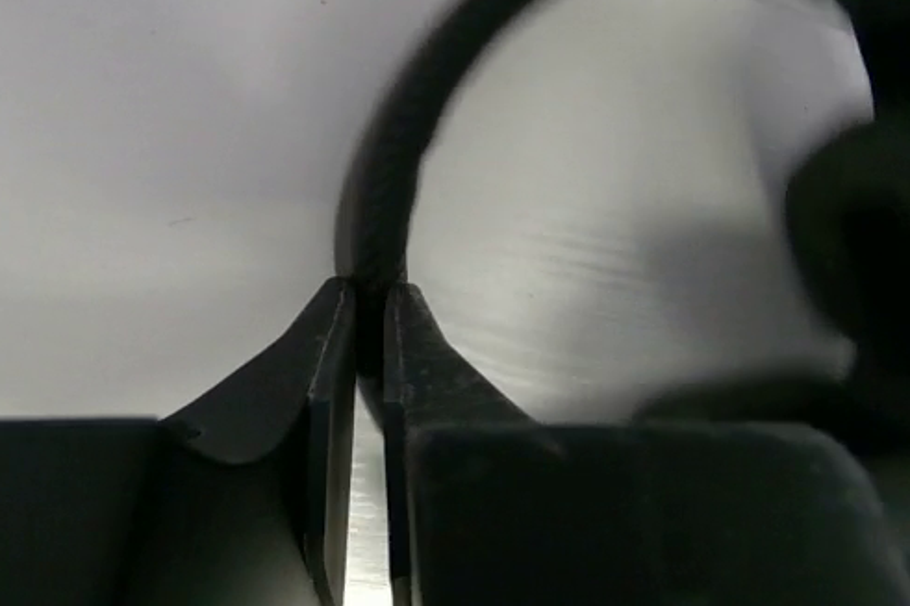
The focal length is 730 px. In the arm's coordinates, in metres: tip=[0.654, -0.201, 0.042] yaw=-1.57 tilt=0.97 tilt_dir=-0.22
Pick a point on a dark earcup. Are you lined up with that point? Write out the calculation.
Dark earcup: at (886, 206)
Going straight down, the gripper lands at: (350, 290)
Offset right in the picture ≈ 0.107 m
Offset up in the picture ≈ 0.018 m
Picture right, in the arm's axes = (cos(yaw), sin(yaw)) = (cos(-1.57), sin(-1.57)) = (0.001, -1.000)
Picture up, in the arm's axes = (-sin(yaw), cos(yaw)) = (1.000, 0.001)
Move = offset right × picture right + offset up × picture up = 0.107 × (0.001, -1.000) + 0.018 × (1.000, 0.001) = (0.018, -0.107) m
Goal = tip + move = (0.654, -0.201) + (0.018, -0.107) = (0.672, -0.308) m
Length of the move = √(0.018² + (-0.107)²) = 0.109 m
Lined up (within 0.02 m)? 0.109 ≥ 0.02, so no
